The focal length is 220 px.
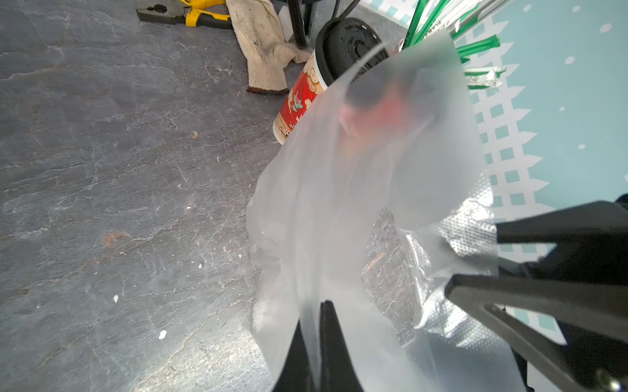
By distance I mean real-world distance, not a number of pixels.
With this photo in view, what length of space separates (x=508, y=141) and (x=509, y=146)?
0.013m

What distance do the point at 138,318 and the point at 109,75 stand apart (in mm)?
257

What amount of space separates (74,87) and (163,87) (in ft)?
0.268

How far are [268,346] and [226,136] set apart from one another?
0.272 metres

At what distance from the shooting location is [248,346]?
27.9 centimetres

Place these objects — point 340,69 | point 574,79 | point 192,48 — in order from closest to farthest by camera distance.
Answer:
point 340,69 → point 192,48 → point 574,79

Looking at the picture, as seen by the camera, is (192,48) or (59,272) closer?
(59,272)

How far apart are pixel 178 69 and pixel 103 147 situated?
0.129 metres

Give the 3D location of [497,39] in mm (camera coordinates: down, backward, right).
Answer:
(-231, -356, 295)

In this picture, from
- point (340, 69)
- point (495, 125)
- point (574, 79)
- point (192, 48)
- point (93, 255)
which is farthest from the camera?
point (495, 125)

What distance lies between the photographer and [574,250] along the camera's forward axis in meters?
0.108

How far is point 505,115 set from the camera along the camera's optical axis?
60.9 cm

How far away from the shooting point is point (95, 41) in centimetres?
25.1

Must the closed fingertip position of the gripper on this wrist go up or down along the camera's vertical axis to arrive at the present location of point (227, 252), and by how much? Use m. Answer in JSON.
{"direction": "down", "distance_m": 0.025}

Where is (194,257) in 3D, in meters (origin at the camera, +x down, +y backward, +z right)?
(0.076, -0.266, -0.147)

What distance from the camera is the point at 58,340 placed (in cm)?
20.1

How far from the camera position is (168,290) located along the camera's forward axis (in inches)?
9.75

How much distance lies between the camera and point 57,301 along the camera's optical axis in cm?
20.4

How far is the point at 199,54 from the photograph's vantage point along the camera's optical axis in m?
0.309

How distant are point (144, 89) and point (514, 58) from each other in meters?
0.838

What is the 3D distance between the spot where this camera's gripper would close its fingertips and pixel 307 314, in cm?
1.4

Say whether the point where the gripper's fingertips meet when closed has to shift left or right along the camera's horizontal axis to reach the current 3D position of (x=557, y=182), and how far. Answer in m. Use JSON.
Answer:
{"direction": "right", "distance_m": 0.587}

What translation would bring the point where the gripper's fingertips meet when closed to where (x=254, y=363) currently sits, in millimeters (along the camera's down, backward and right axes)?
(157, -185, -78)

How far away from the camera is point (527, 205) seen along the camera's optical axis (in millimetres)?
580

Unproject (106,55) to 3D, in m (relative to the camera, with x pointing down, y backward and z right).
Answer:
(-0.148, -0.254, -0.244)

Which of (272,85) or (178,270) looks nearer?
(178,270)
